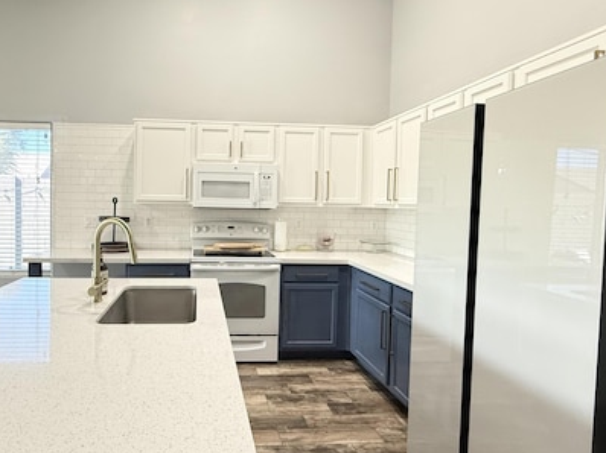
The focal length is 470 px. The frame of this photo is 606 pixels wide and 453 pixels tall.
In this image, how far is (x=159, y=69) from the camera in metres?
4.09

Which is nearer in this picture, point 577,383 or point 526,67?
point 577,383

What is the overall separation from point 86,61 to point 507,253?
3.82 m

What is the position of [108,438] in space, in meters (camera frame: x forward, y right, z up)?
(0.72, -0.32, -0.34)

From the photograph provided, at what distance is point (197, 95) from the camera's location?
13.7ft

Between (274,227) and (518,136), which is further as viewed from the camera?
(274,227)

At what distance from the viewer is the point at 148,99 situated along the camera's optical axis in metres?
4.09

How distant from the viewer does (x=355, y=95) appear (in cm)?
455

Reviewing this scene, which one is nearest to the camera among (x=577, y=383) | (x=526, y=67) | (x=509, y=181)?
(x=577, y=383)

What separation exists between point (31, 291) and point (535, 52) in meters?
2.79

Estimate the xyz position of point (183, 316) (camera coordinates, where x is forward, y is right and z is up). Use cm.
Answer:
(206, -55, -41)

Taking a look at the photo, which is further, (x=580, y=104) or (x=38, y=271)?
(x=38, y=271)

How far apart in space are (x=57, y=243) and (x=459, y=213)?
138 inches

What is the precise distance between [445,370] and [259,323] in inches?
78.0

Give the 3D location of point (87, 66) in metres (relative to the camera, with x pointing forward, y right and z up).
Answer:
(3.95, -1.95, 1.45)

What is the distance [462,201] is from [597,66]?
665 mm

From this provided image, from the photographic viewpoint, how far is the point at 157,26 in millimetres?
4074

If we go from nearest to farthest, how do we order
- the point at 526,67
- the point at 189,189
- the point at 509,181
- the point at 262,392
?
the point at 509,181 < the point at 526,67 < the point at 262,392 < the point at 189,189

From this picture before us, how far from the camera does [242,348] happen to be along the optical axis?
3738 mm

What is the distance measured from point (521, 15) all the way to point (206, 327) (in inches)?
100

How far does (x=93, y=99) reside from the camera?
13.1 feet

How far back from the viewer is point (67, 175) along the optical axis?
3961 mm

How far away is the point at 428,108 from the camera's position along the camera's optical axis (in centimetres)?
332
